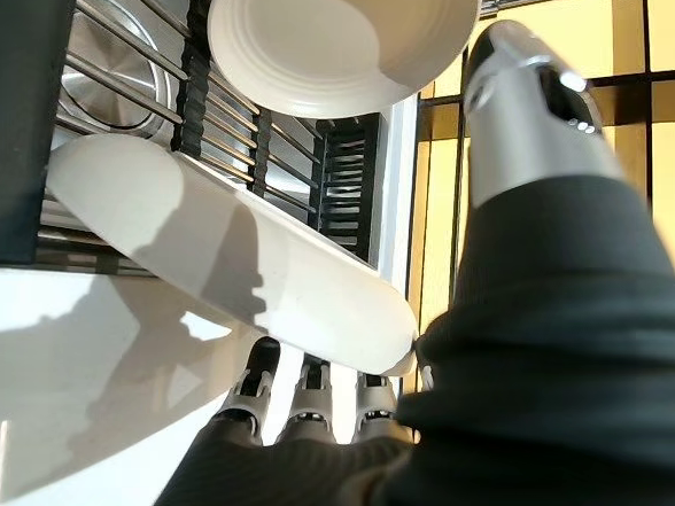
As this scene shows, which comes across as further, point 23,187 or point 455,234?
point 455,234

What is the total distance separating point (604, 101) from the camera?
42.7 centimetres

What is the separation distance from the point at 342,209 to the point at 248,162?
0.127 meters

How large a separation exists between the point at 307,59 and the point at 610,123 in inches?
15.40

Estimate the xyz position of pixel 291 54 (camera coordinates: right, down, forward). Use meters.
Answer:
(-0.037, -0.159, 0.282)

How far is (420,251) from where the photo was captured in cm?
48.8

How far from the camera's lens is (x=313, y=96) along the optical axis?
0.324m

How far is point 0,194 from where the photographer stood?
83mm

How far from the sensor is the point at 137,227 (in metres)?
0.085

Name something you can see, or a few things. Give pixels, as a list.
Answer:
- plate (342, 37)

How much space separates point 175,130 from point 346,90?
16.0cm

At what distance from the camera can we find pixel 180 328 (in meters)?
0.131

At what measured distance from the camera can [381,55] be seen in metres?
0.285

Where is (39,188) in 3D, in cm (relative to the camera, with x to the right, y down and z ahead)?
(-7.7, -1.7, 9.1)

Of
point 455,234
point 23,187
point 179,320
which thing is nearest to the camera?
point 23,187

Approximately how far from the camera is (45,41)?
0.294ft

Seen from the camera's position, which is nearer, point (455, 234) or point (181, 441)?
point (181, 441)

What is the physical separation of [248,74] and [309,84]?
5.8cm
